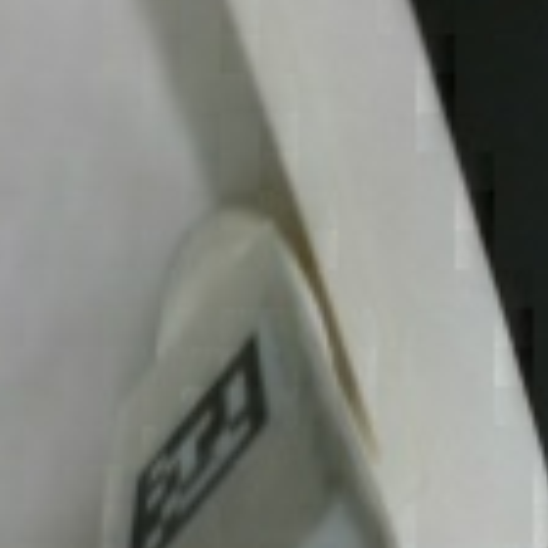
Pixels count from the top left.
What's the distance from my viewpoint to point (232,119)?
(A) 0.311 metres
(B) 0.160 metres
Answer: (B) 0.160 metres
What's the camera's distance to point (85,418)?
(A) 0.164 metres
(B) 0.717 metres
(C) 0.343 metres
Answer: (A) 0.164 metres
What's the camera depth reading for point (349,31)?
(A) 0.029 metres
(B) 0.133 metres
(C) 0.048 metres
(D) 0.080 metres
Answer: (B) 0.133 metres
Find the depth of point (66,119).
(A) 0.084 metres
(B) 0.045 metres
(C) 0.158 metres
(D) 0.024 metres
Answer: (C) 0.158 metres
